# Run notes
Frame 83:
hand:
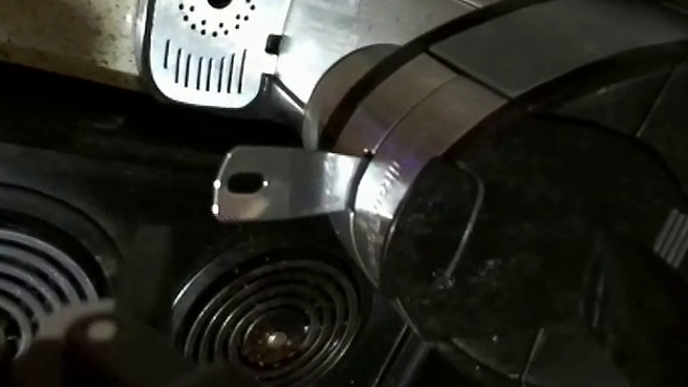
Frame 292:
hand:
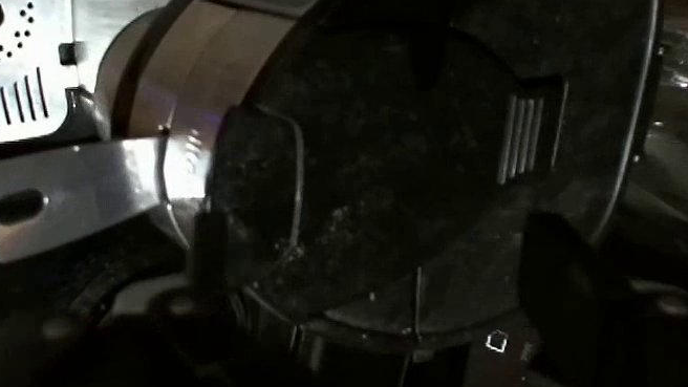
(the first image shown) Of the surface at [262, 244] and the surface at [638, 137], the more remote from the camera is the surface at [262, 244].
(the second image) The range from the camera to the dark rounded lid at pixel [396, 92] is 224 millimeters.
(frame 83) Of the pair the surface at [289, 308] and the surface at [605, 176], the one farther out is the surface at [289, 308].
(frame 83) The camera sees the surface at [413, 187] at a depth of 244 millimeters.
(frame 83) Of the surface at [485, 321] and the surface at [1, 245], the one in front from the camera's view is the surface at [485, 321].
